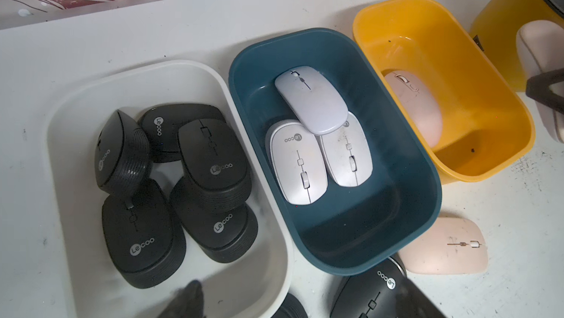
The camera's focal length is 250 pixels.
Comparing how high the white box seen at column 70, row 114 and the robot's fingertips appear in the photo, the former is higher.
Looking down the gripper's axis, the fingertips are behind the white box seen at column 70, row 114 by 16 cm.
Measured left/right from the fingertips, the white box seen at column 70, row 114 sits 21 cm to the left.
